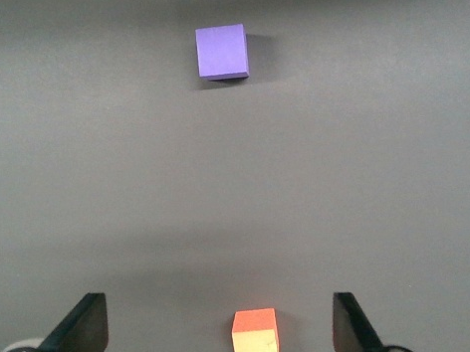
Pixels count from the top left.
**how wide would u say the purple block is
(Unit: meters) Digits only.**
0.062

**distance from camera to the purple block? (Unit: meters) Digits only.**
0.498

